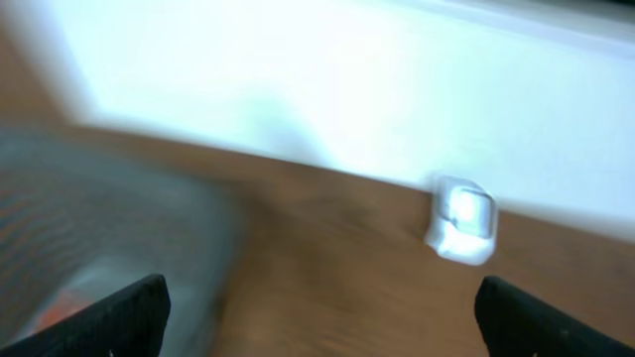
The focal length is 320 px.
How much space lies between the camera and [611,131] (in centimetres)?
50.7

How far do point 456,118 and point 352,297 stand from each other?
34.6 centimetres

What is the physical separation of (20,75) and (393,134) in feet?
2.50

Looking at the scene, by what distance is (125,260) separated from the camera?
522 mm

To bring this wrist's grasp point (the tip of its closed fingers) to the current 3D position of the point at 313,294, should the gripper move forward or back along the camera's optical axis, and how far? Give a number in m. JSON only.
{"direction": "forward", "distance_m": 0.433}

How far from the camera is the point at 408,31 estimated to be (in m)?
0.45

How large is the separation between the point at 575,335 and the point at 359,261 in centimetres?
52.6

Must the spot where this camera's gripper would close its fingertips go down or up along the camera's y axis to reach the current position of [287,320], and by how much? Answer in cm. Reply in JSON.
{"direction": "down", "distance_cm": 18.7}

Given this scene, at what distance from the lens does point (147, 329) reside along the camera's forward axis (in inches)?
3.45

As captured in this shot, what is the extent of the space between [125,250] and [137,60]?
0.33 m

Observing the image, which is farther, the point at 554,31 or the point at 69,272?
the point at 69,272

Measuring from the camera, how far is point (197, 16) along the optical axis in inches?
19.22

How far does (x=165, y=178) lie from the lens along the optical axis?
627 mm

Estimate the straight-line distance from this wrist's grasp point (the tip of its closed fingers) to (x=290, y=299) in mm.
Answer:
455

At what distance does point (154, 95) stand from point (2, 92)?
337 mm

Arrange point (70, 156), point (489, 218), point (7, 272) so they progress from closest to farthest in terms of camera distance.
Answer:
point (7, 272) → point (489, 218) → point (70, 156)

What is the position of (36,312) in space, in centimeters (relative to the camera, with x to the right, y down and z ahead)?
(-38.3, 18.1, 43.0)

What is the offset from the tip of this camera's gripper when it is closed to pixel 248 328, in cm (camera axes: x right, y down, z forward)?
(-10.7, 19.3, 39.0)

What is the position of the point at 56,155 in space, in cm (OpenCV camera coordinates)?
(-52.2, -4.7, 63.1)

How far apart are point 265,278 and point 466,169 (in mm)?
427

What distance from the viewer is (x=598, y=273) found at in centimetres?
61.3

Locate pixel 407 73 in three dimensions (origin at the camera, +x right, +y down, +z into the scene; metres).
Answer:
(0.135, -0.163, 0.498)

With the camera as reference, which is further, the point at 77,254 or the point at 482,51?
the point at 77,254

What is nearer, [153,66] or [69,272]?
[69,272]

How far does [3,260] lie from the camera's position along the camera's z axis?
1.285 ft

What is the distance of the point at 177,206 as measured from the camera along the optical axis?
59.4 centimetres

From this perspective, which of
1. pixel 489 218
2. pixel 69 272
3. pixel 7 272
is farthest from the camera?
pixel 489 218
